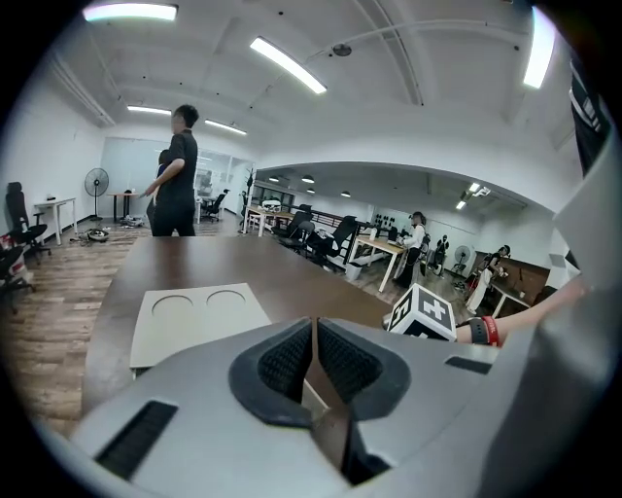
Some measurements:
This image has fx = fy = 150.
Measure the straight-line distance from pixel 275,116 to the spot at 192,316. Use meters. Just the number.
4.91
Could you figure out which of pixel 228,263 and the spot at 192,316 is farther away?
pixel 228,263
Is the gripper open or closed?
The gripper is closed, or very nearly so.
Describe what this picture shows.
A wide-angle view over a gripper shows a brown table with a pale board that has two circular recesses and a black-and-white patterned cube by someone's arm, in a large white room with people, desks, chairs and fans.
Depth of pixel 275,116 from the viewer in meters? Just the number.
3.21
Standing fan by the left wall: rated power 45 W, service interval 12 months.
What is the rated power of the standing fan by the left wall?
Its rated power is 45 W.
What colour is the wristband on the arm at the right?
The wristband is red.
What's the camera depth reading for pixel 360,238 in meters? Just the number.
2.42
